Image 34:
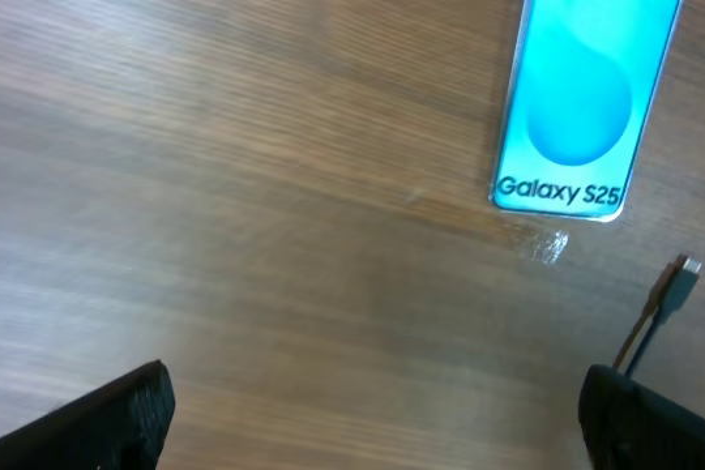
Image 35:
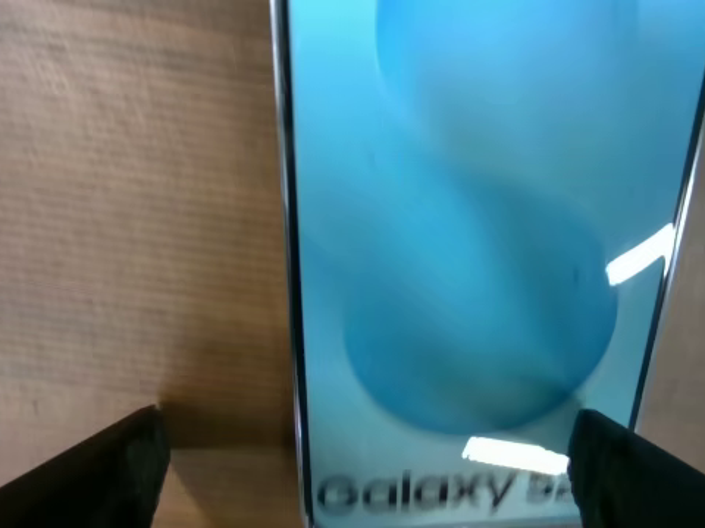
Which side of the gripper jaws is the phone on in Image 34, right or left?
right
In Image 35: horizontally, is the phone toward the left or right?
right
